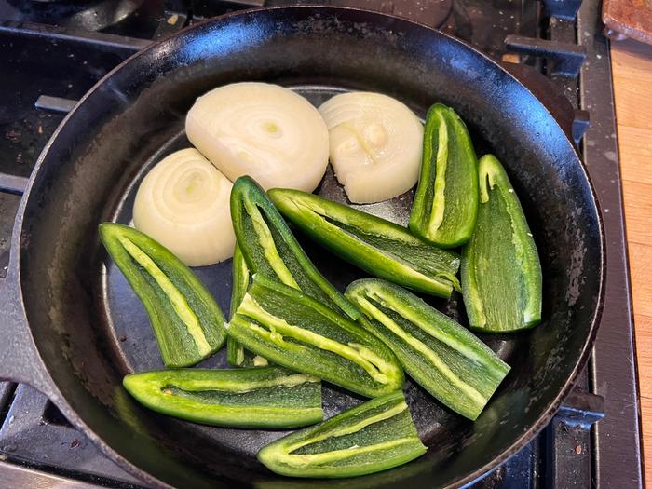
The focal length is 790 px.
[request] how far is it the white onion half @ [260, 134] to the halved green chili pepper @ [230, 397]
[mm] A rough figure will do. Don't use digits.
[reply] One hundred twenty-six millimetres.
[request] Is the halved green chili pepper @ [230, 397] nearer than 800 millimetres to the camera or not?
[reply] Yes.
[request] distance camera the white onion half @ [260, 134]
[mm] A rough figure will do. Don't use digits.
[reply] Three hundred eighty-two millimetres.
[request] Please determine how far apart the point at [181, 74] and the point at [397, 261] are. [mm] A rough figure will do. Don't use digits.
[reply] One hundred forty-seven millimetres.
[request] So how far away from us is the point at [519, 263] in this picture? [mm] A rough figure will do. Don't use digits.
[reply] Three hundred seventy millimetres.
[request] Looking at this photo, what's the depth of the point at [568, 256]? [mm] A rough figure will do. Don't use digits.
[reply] Three hundred seventy millimetres.
